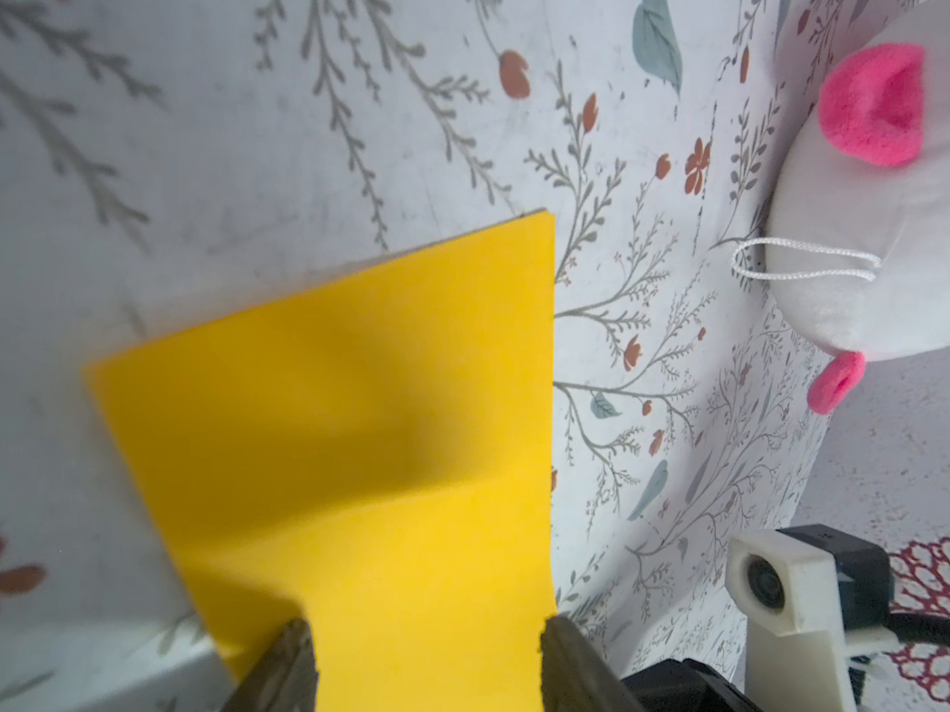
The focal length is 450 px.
Q: In gripper-forward terms, how far away is the pink-and-white plush toy from the tips?
A: 88 mm
Q: Move the end effector until it points at the paper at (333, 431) — how far in each direction, sideways and vertical?
A: left by 18 mm, up by 41 mm
Q: Which way, and how far, should the hand shift sideways to be centered on the pink-and-white plush toy?
A: right by 159 mm
Q: To aim straight at the pink-and-white plush toy, how far up or down in the tool frame should the gripper travel?
A: up by 77 mm
Q: Robot, how far forward along the gripper's pointing direction is the paper from your fingertips?
A: 13 mm
